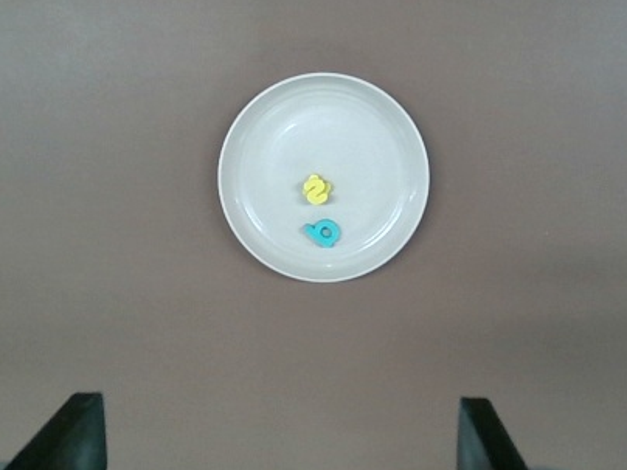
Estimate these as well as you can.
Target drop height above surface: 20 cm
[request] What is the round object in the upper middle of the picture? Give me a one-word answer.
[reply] Plate
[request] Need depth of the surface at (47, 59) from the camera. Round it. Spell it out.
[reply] fifty-seven centimetres
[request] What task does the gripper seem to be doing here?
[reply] It seems to be picking up or placing small colourful pieces on a plate.
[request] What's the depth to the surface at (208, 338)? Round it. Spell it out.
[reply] sixty-two centimetres
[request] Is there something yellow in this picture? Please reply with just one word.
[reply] Yes
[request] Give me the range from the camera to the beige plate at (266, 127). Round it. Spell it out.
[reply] fifty-seven centimetres
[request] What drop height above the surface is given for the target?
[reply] The given drop height is 20 cm above the surface.
